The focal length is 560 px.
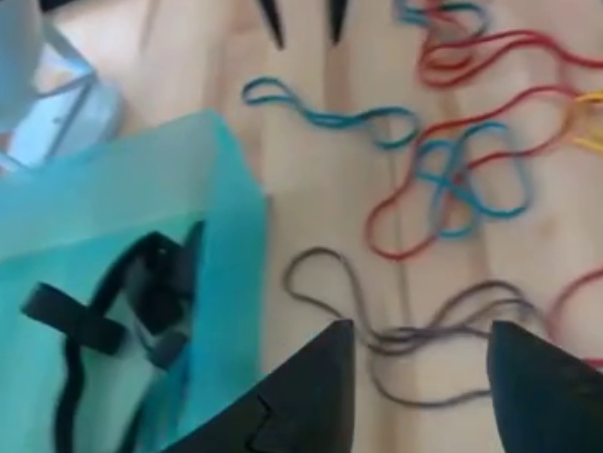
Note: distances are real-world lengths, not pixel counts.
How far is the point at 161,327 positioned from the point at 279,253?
7.9cm

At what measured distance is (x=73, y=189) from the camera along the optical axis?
0.377 metres

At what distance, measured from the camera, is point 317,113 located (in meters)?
0.381

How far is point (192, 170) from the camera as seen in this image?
356 millimetres

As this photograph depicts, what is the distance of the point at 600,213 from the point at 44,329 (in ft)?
1.132

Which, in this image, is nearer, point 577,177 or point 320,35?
point 577,177

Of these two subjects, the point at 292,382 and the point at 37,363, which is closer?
the point at 292,382

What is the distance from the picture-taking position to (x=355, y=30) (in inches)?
16.27

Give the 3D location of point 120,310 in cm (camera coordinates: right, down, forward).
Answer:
(-11.1, 5.2, 36.1)

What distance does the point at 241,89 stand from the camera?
1.417ft

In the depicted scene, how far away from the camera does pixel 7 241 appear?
0.423 metres

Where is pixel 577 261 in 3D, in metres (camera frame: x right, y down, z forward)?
(0.133, 0.017, 0.254)

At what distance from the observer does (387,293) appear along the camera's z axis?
290 mm

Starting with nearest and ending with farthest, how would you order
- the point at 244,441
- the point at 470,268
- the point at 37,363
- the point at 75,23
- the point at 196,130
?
the point at 244,441 → the point at 470,268 → the point at 196,130 → the point at 37,363 → the point at 75,23

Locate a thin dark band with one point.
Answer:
(403, 338)

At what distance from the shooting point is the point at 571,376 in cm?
7.5

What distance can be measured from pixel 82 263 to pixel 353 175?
0.198 meters

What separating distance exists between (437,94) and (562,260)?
140 mm
